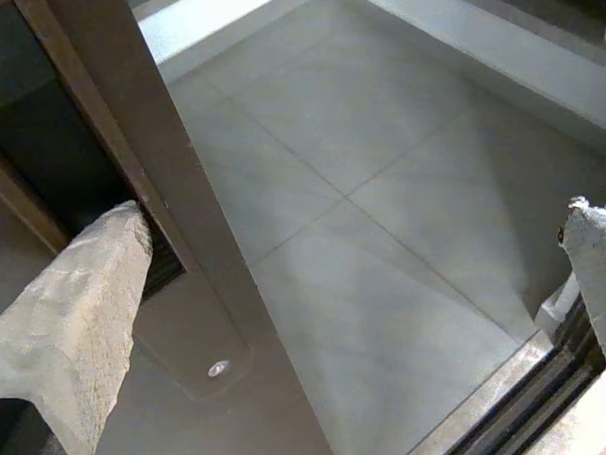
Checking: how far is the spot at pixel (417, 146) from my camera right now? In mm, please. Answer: 1436 millimeters
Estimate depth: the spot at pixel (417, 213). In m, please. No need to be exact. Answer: 1.34 meters
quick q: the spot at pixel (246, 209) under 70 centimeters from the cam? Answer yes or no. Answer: No
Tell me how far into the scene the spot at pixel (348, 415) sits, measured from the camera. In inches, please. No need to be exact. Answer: 44 inches
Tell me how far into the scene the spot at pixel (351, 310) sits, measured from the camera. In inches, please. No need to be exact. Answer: 48 inches
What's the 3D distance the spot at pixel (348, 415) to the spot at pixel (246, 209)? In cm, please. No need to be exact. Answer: 57 centimeters
